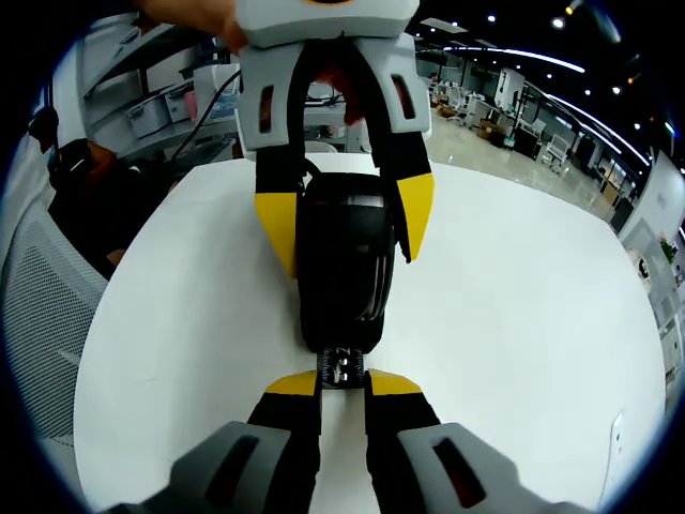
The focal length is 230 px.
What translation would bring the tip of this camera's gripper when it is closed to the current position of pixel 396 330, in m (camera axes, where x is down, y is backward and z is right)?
(-0.017, -0.022, 0.030)

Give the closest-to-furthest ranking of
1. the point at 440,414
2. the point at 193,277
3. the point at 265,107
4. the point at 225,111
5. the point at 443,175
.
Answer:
1. the point at 265,107
2. the point at 440,414
3. the point at 193,277
4. the point at 443,175
5. the point at 225,111

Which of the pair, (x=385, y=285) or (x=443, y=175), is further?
(x=443, y=175)

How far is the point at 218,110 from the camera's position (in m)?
0.60

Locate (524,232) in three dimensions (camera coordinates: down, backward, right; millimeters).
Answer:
(-42, -233, 238)

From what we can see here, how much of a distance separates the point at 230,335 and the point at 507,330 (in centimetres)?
21.3

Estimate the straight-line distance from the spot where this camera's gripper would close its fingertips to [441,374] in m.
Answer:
0.06

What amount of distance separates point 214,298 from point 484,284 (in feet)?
0.75

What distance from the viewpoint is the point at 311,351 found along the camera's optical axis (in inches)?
5.34

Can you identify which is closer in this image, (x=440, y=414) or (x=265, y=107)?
(x=265, y=107)

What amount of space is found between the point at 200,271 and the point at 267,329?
88mm

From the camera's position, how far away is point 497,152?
2.76 metres

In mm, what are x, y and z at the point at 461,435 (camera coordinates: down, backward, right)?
(52, -48, 35)

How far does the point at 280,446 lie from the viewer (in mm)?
47

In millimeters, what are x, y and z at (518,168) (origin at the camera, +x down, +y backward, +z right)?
(-1459, -2492, 2612)

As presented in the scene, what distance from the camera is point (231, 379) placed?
0.386 feet

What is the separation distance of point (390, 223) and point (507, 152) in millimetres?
4452

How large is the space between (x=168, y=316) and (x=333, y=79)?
0.21 metres

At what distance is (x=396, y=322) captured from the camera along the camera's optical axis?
0.497 ft

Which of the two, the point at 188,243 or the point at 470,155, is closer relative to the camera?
the point at 188,243

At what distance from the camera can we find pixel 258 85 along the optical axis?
7.9cm

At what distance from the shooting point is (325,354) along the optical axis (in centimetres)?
12.0

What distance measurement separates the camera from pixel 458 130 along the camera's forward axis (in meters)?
3.22

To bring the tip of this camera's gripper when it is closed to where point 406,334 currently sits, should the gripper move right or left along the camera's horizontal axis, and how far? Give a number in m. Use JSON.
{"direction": "right", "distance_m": 0.036}

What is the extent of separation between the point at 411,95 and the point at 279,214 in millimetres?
89

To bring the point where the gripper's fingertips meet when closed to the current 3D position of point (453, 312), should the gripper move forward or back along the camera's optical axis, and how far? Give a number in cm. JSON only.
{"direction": "forward", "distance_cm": 3.2}

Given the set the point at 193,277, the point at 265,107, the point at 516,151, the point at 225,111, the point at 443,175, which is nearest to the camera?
the point at 265,107
